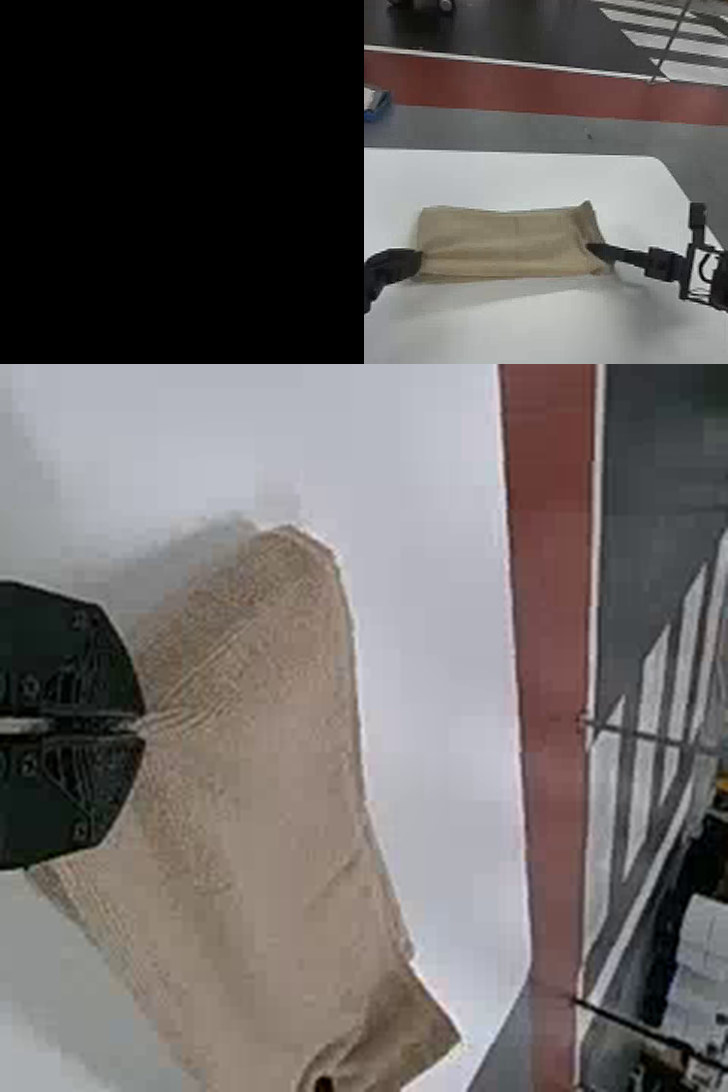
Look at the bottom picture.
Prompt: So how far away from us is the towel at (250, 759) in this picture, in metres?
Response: 0.285 m

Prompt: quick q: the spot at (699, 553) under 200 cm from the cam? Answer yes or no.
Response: No

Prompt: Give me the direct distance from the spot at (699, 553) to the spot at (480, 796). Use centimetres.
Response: 495.7 cm

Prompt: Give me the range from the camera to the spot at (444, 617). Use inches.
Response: 17.6 in

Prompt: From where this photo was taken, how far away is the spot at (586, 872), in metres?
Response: 4.358 m

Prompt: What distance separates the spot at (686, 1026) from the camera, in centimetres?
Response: 787.7 cm

